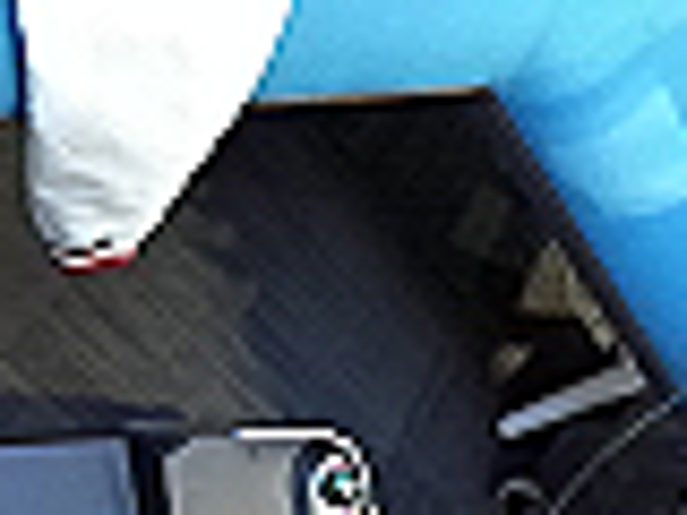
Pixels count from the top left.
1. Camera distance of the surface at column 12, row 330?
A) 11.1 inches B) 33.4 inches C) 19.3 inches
B)
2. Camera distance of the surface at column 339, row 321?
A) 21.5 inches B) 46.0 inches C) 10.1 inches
B)
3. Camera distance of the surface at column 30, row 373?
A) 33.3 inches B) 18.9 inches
A)
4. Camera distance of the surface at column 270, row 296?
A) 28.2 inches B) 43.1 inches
B)
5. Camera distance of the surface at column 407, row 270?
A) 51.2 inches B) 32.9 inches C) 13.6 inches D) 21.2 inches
A)
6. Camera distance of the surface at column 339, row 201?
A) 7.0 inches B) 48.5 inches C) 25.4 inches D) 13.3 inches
B)
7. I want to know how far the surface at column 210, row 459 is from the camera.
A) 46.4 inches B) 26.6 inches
B)
